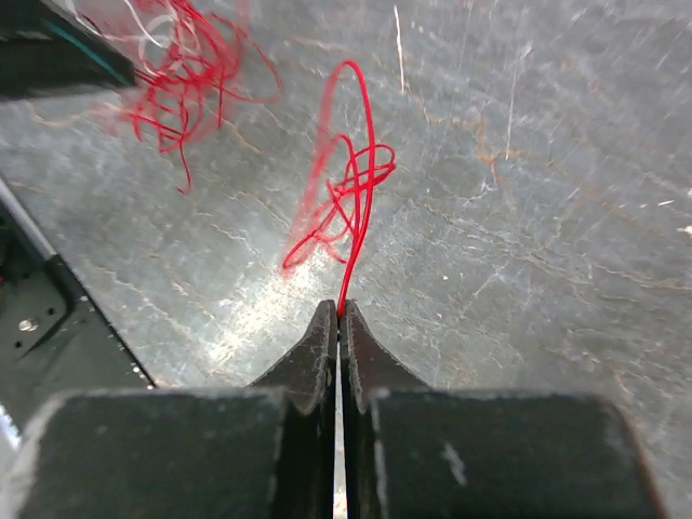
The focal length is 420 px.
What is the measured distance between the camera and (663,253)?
26.7 cm

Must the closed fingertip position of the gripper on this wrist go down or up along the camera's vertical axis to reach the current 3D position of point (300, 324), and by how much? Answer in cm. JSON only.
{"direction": "down", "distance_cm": 2.9}

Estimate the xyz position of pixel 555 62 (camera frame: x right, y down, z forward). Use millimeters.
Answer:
(146, -137, 289)

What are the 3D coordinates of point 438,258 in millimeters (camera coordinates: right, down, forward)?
(65, -1, 293)

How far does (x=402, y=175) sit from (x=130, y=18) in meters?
0.276

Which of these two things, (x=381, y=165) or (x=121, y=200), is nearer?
(x=381, y=165)

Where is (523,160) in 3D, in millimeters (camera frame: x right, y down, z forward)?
(123, -68, 288)

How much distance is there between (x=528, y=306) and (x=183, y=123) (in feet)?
0.970

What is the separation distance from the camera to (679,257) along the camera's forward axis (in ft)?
0.868

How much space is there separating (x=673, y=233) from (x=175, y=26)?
40.2cm

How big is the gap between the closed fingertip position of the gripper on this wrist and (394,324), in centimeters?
15.3

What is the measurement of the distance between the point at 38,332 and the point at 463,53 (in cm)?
39.7

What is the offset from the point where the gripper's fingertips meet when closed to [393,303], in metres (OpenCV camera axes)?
(0.037, 0.012, 0.147)

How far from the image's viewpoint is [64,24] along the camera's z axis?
7.34 inches

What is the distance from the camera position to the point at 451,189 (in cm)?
29.6

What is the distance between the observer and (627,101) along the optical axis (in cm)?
27.8

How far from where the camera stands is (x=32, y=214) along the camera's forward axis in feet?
1.187

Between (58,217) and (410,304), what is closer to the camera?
(410,304)

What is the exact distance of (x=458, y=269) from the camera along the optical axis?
0.290 m

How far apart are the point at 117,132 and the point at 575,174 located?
357mm

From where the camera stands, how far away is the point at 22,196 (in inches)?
14.40

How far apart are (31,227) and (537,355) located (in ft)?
1.367

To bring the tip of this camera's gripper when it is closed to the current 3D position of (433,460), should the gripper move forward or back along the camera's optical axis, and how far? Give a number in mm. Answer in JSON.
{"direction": "back", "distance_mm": 113}

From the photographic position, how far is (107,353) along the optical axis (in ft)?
1.100

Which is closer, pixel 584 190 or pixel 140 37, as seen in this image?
pixel 584 190
